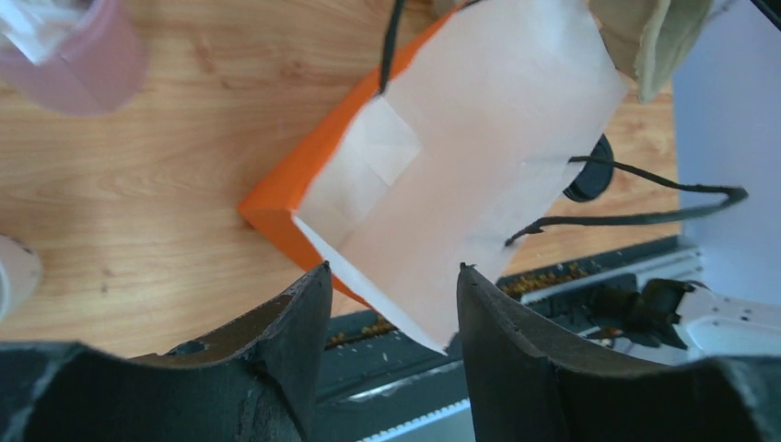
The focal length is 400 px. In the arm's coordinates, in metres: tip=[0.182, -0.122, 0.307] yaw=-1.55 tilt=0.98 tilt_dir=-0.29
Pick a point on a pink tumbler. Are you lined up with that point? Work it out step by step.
Pink tumbler: pixel (85, 82)
Going straight down, the gripper lands at: (278, 245)
Gap right in the picture: about -0.146 m
Gap up in the picture: about 0.117 m
Picture right, in the arm's axes = (cos(yaw), sin(yaw)) = (cos(-1.55), sin(-1.55)) = (0.021, -1.000)
Picture up, in the arm's axes = (-sin(yaw), cos(yaw)) = (1.000, 0.021)
Move = gap right * picture right + gap up * picture up = -0.146 * (0.021, -1.000) + 0.117 * (1.000, 0.021) = (0.114, 0.148) m
Goal = tip + move = (0.182, -0.122) + (0.114, 0.148) = (0.296, 0.026) m
Distance to move = sqrt(0.114^2 + 0.148^2) = 0.187 m
Lined up (within 0.02 m)? 0.187 >= 0.02, so no
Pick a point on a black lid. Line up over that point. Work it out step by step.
Black lid: pixel (589, 184)
Going straight down, the gripper lands at: (278, 245)
Gap right in the picture: about 0.334 m
Gap up in the picture: about 0.072 m
Picture right, in the arm's axes = (cos(yaw), sin(yaw)) = (cos(-1.55), sin(-1.55)) = (0.021, -1.000)
Picture up, in the arm's axes = (-sin(yaw), cos(yaw)) = (1.000, 0.021)
Move = gap right * picture right + gap up * picture up = 0.334 * (0.021, -1.000) + 0.072 * (1.000, 0.021) = (0.079, -0.332) m
Goal = tip + move = (0.182, -0.122) + (0.079, -0.332) = (0.261, -0.454) m
Distance to move = sqrt(0.079^2 + (-0.332)^2) = 0.341 m
Lined up to begin with (within 0.02 m)? 0.341 >= 0.02, so no
